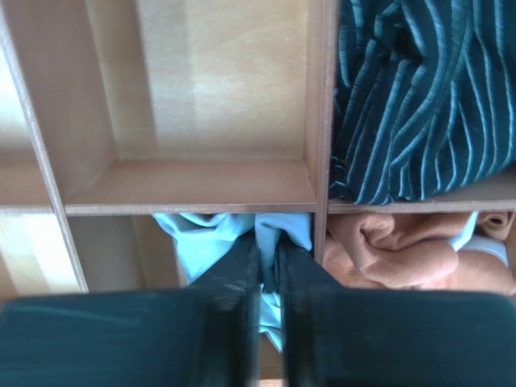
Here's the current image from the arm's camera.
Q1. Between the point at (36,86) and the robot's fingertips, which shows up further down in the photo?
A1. The robot's fingertips

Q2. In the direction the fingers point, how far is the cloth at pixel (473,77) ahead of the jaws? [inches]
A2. 0.4 in

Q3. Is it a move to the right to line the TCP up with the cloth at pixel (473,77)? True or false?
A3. True

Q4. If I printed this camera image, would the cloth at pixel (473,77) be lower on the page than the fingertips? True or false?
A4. False

